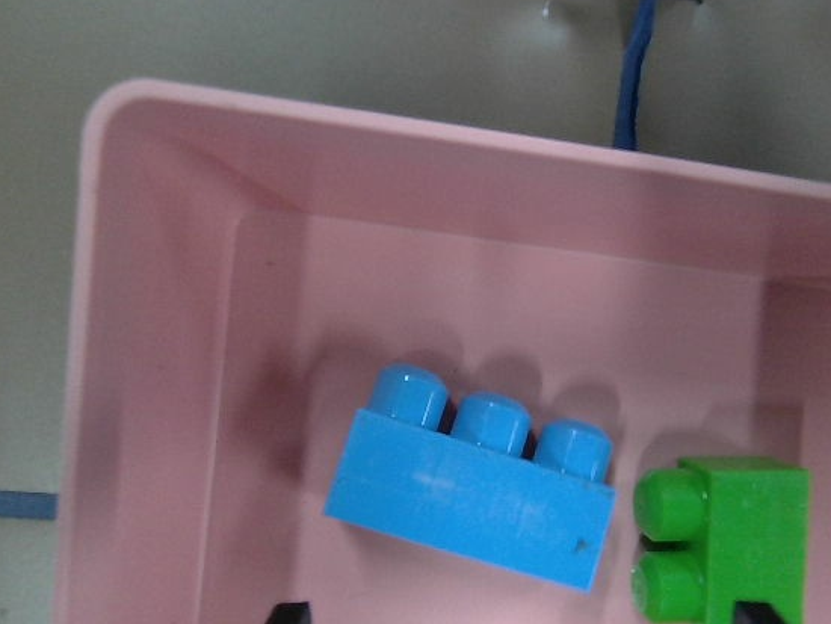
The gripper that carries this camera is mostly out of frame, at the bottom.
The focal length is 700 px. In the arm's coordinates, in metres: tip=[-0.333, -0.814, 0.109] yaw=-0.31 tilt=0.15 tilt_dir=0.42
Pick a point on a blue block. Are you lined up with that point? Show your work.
Blue block: at (458, 493)
Where the gripper would land: (486, 525)
Gap right in the picture ≈ -0.010 m
Gap up in the picture ≈ 0.011 m
Picture right, in the arm's axes = (cos(yaw), sin(yaw)) = (cos(-0.31), sin(-0.31)) = (0.952, -0.305)
Picture up, in the arm's axes = (-sin(yaw), cos(yaw)) = (0.305, 0.952)
Move = gap right × picture right + gap up × picture up = -0.010 × (0.952, -0.305) + 0.011 × (0.305, 0.952) = (-0.006, 0.014) m
Target = tip + move = (-0.333, -0.814) + (-0.006, 0.014) = (-0.339, -0.800) m
Length of the move = √((-0.006)² + 0.014²) = 0.015 m
Lined up (within 0.02 m)? 0.015 < 0.02, so yes
